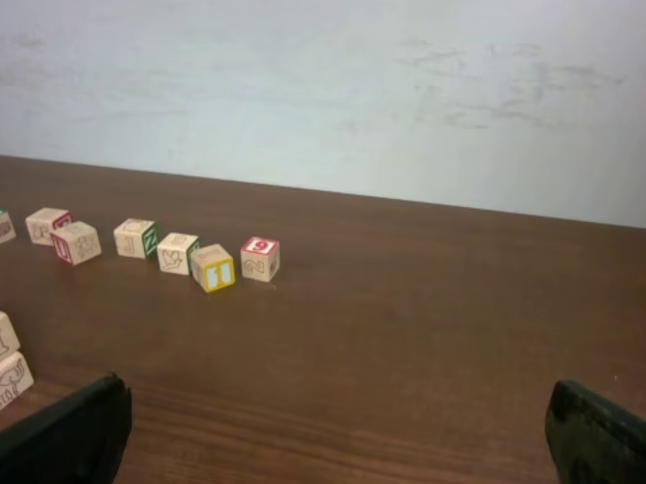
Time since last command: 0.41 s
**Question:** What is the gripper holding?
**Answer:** Nothing.

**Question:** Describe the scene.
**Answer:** Several wooden toy blocks with printed letters, numbers and pictures are scattered on the left side of a dark brown wooden surface. A pale, scuffed wall stands behind it. Two dark gripper fingers show at the bottom corners, and the right side of the surface is mostly empty.

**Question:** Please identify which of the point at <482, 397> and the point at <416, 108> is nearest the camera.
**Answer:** Closer: the point at <482, 397>

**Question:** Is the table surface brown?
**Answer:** Yes, the table surface is dark brown.

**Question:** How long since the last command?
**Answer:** It has been 0.41 s since the last command.

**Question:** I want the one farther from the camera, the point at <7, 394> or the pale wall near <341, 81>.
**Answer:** The pale wall near <341, 81> is the more distant one.

